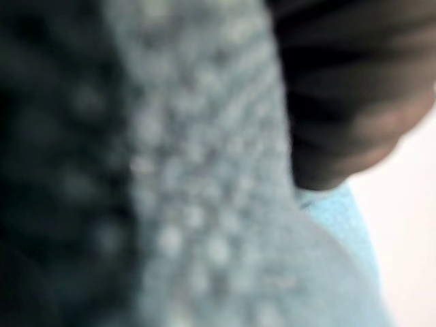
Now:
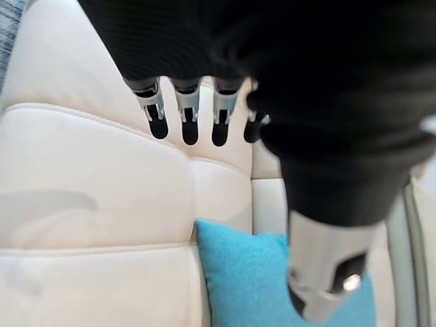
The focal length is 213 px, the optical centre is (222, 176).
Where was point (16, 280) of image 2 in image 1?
out of view
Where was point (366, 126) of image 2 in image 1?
moved
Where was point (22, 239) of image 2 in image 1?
out of view
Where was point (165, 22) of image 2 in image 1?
moved
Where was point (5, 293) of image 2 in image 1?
out of view
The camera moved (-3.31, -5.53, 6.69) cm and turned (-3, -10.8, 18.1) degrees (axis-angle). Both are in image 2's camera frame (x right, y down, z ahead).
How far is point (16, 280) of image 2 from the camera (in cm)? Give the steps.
Match in image 1: out of view, so can't triangulate
Depth by eye ~ 22.8 cm
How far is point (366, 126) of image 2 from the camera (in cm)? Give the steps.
Match in image 1: it moved, so can't triangulate
Depth by eye ~ 4.7 cm
